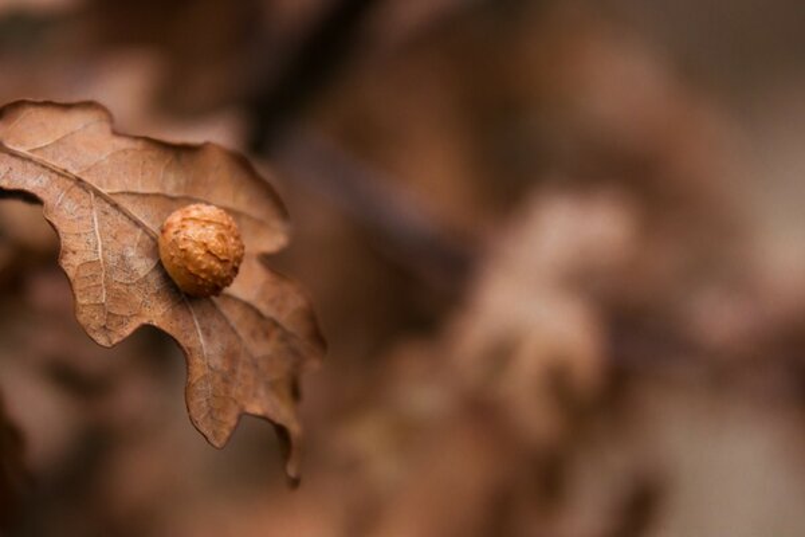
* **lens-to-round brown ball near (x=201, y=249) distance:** 27.6 cm
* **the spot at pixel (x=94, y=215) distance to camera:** 27.7 cm
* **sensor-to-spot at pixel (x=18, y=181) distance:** 27.6 cm
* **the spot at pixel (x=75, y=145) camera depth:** 28.1 cm
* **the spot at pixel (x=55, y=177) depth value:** 27.8 cm
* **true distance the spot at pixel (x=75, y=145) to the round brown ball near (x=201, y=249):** 2.7 cm
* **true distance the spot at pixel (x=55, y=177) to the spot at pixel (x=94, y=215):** 0.9 cm
